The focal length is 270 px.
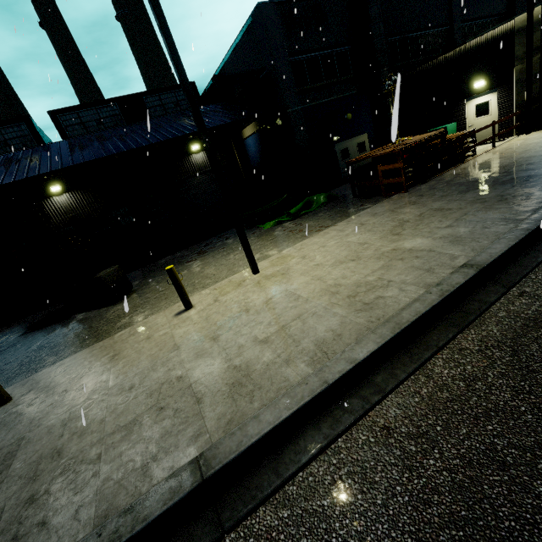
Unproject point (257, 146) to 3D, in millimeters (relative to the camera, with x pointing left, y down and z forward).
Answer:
(985, -9370, 20328)

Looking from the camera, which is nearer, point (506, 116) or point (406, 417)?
point (406, 417)

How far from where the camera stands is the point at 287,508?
2.54m

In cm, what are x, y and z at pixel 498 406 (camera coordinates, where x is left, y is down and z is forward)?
(-232, 138, 276)

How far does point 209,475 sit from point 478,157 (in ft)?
49.6

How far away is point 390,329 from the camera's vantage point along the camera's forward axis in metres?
3.86

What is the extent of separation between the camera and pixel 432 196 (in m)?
8.95

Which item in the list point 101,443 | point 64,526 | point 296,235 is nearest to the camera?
point 64,526

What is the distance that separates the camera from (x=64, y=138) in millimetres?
19266

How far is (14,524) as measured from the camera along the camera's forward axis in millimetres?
2998

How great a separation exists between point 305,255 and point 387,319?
399 cm

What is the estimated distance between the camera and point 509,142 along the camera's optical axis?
1273 centimetres

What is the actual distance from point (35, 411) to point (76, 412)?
46.0 inches

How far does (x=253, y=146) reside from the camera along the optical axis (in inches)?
821

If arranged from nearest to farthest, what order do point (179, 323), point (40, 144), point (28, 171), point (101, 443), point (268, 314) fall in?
point (101, 443), point (268, 314), point (179, 323), point (28, 171), point (40, 144)

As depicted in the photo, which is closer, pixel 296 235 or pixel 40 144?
pixel 296 235

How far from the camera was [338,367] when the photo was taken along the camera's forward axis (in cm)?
352

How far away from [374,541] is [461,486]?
0.86 metres

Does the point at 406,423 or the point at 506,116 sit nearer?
the point at 406,423

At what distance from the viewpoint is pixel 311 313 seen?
4.93m

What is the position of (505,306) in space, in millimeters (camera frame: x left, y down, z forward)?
(-3404, 523, 3939)

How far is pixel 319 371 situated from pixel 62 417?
4.35 meters

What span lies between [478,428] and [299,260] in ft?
17.8
